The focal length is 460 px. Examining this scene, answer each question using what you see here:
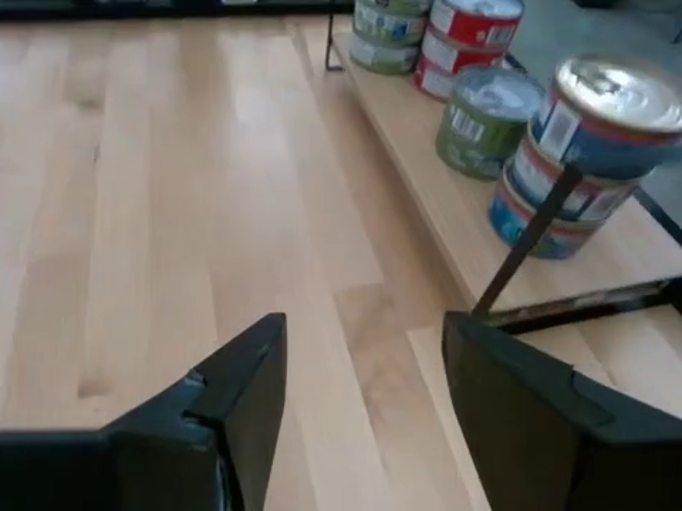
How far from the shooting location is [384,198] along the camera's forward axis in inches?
17.69

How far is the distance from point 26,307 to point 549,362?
37.0cm

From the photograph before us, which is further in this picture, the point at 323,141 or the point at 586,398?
the point at 323,141

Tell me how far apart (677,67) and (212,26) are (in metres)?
2.82

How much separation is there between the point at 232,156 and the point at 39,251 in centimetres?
19.6

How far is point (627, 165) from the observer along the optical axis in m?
0.28

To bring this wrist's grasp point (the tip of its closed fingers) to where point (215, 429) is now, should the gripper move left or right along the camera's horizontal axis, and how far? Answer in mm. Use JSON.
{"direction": "left", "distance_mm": 21}

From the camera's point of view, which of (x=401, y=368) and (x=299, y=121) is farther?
(x=299, y=121)

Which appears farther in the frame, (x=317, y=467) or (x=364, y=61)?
(x=364, y=61)

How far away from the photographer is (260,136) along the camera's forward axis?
0.49 metres

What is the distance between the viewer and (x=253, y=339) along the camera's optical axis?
0.09 meters

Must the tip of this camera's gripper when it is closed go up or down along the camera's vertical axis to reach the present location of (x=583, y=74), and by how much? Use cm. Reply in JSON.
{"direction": "up", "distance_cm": 13.3}

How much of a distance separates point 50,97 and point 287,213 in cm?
31.4

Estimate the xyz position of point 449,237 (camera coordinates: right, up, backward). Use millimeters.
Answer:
(85, 14, -367)

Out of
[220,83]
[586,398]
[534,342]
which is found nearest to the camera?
[586,398]

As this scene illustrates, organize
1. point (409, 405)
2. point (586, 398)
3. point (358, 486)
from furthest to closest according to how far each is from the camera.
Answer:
point (409, 405) → point (358, 486) → point (586, 398)

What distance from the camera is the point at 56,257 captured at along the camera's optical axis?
36.2 centimetres

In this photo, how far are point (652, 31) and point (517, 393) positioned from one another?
3.54m

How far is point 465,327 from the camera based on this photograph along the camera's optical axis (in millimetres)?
94

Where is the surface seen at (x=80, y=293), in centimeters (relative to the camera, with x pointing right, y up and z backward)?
(-20.1, -2.9, -34.4)

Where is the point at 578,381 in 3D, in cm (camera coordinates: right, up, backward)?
(3.6, -1.9, -7.2)

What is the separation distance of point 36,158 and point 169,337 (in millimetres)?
250

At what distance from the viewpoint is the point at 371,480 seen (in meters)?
0.29

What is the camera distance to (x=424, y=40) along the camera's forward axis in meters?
0.47

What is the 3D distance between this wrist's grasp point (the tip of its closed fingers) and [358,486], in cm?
21.6

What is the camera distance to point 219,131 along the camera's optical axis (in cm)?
48.6

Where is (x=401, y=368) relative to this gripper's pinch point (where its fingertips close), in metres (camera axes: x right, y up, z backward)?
(0.038, -0.064, -0.229)
